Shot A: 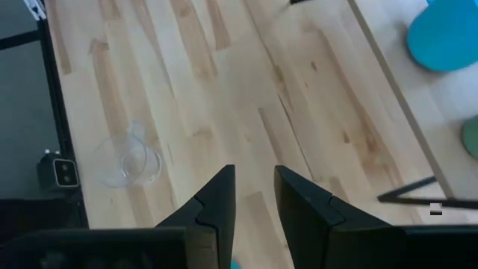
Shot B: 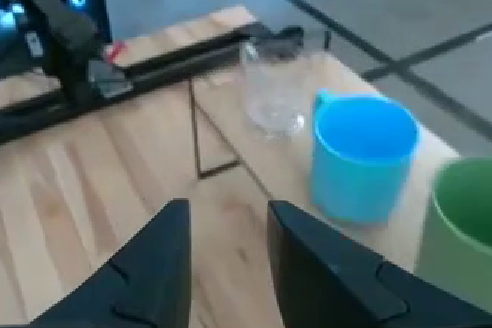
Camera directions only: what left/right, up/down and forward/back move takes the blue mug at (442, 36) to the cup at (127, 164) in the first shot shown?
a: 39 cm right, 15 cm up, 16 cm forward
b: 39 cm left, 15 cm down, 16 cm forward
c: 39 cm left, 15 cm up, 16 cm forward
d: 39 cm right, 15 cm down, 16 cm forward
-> b
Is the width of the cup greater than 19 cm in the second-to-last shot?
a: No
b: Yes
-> a
